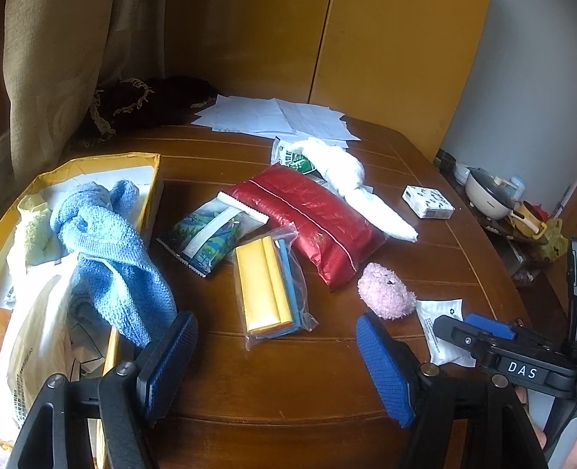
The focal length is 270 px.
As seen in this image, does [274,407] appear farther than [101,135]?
No

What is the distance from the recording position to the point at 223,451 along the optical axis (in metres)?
0.117

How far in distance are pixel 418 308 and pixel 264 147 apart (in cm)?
32.7

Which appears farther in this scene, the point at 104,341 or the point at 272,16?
the point at 272,16

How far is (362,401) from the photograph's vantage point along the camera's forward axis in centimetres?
15.8

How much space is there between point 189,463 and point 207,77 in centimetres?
73.5

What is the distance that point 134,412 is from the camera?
5.1 cm

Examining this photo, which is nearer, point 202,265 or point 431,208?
point 202,265

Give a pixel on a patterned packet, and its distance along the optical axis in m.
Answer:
(212,235), 0.226 m

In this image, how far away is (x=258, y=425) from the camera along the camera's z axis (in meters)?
0.135

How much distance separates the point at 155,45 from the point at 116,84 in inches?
7.89

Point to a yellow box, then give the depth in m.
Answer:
[143,158], 0.253 m

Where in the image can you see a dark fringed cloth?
(152, 102)

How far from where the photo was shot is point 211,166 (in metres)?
0.344

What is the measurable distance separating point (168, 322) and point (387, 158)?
49.1 centimetres

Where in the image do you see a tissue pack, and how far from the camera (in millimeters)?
(428, 201), 347 millimeters

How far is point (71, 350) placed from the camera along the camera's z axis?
10.7cm

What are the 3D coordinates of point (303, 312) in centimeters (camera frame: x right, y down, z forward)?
(1.1, 5.3, 17.7)

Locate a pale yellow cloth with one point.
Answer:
(36, 227)

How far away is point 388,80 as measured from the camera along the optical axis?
0.583 meters

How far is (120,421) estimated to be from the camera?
4.5cm

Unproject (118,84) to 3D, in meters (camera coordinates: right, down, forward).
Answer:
(-0.330, -0.301, 0.382)

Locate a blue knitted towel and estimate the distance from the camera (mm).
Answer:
(109,248), 138 mm
